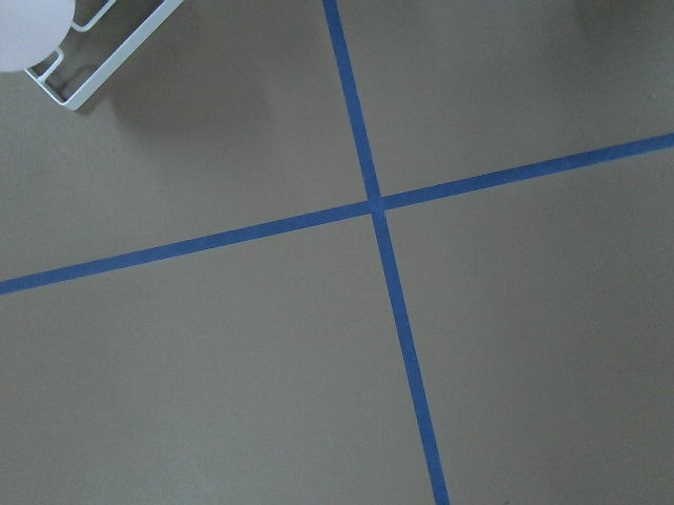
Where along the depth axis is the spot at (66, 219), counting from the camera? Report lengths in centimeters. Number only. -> 36.3
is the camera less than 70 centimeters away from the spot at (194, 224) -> Yes.
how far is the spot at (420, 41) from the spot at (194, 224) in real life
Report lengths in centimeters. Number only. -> 20.9
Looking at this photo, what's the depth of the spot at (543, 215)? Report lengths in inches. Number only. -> 13.6
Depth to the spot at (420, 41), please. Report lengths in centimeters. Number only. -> 34.8
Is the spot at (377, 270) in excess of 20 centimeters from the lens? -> Yes.
